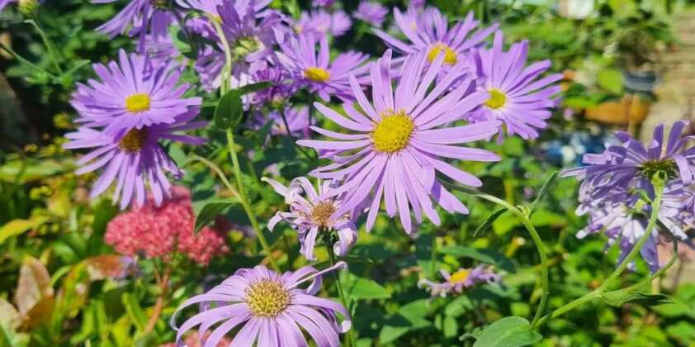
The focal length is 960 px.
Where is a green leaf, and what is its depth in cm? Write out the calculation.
Pixel: (635, 298)
Opposite edges: (601, 297), (672, 301)
Apparent size = sqrt((672 - 601)**2 + (301 - 297)**2) = 71 px
Actual size ~ 2.2 cm
Distance = focal length * actual size / apparent size = 960 * 2.2 / 71 = 29.7 cm
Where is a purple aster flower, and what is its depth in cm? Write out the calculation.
Pixel: (404, 140)
Opposite edges: (334, 214), (471, 78)
Apparent size = sqrt((471 - 334)**2 + (214 - 78)**2) = 193 px
Actual size ~ 6.0 cm
Distance = focal length * actual size / apparent size = 960 * 6.0 / 193 = 29.8 cm
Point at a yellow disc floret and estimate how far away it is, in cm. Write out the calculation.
Pixel: (267, 298)
Opposite edges: (246, 298), (289, 298)
Apparent size = 289 - 246 = 43 px
Actual size ~ 1.3 cm
Distance = focal length * actual size / apparent size = 960 * 1.3 / 43 = 29.0 cm
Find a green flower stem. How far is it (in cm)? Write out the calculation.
Pixel: (619, 268)
Opposite edges: (540, 325), (662, 183)
Apparent size = sqrt((662 - 540)**2 + (325 - 183)**2) = 187 px
Actual size ~ 5.8 cm
Distance = focal length * actual size / apparent size = 960 * 5.8 / 187 = 29.8 cm
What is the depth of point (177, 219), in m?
0.437
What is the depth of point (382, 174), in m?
0.299
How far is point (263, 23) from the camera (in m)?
0.360
